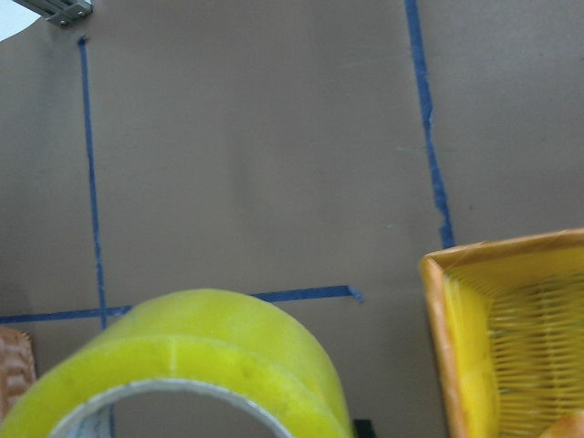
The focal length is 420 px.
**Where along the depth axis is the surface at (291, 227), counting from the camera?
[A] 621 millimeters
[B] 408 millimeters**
[B]

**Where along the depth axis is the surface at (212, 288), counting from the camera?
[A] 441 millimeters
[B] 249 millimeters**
[A]

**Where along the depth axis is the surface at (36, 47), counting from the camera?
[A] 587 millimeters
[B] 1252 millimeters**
[A]

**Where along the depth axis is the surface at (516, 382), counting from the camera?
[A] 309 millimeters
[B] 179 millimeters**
[A]

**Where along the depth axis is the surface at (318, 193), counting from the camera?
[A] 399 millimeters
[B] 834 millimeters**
[A]

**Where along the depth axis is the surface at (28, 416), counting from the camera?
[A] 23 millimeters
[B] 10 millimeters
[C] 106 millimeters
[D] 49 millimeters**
[C]

